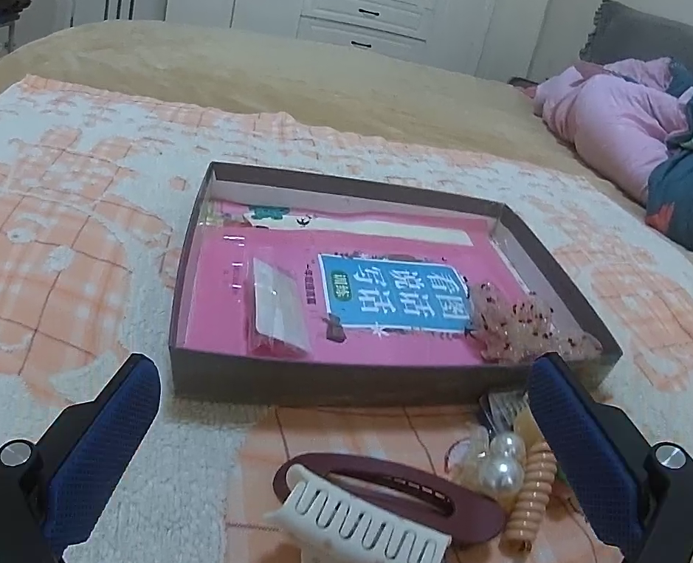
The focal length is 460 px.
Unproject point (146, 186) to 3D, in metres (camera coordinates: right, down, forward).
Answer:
(-0.189, -0.087, 0.393)

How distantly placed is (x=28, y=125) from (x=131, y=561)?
0.515 meters

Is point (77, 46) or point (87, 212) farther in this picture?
point (77, 46)

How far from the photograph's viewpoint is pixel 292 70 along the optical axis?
98.5cm

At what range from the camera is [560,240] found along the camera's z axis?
504 millimetres

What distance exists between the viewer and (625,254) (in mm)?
525

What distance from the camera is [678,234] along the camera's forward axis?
64.4 cm

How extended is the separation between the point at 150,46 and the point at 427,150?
78.6 cm

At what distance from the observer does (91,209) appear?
0.337m

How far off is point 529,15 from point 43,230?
3119 mm

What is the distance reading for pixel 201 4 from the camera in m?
2.162

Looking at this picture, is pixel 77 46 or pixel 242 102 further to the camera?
pixel 77 46

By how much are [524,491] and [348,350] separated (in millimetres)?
142

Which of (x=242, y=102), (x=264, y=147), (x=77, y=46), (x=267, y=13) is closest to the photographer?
(x=264, y=147)

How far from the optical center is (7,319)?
226 millimetres

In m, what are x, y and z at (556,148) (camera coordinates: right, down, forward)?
(0.521, -0.317, 1.002)

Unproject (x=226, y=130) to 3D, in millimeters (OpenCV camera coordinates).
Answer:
(-153, -191, 543)

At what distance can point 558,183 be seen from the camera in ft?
2.353

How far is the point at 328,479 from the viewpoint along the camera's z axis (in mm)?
198

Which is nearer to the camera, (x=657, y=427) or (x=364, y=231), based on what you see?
(x=657, y=427)

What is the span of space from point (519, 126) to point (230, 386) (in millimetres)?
1103

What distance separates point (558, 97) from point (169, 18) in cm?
218.6

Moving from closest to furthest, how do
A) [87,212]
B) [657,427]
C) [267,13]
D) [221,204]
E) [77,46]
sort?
[657,427]
[87,212]
[221,204]
[77,46]
[267,13]
